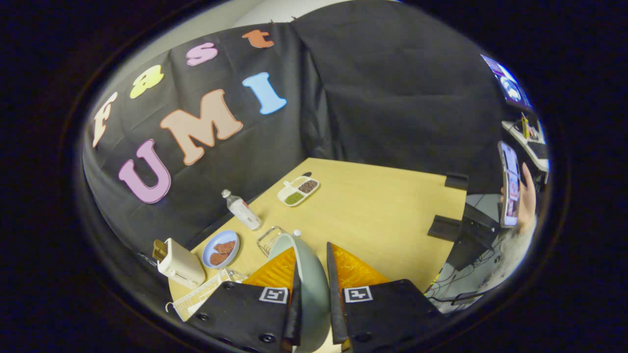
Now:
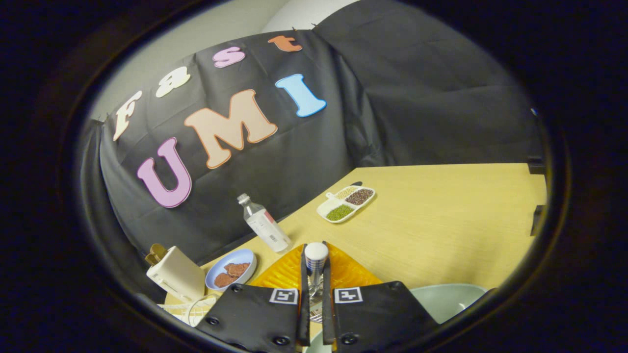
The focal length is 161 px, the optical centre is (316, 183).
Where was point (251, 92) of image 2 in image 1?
[220, 92]
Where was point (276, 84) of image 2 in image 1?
[244, 83]
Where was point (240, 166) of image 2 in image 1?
[212, 160]
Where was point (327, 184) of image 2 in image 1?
[284, 172]
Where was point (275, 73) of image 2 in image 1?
[244, 71]
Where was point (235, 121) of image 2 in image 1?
[206, 121]
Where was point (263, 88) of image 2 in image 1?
[231, 87]
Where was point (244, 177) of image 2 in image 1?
[216, 169]
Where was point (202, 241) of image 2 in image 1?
[185, 229]
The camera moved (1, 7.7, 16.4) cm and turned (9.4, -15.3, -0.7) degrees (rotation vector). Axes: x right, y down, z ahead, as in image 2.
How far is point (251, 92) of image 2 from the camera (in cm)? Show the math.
Match in image 1: (220, 92)
Lens distortion: too large to triangulate
Depth ≈ 64.6 cm
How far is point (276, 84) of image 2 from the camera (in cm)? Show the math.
Match in image 1: (244, 83)
Lens distortion: too large to triangulate
Depth ≈ 69.5 cm
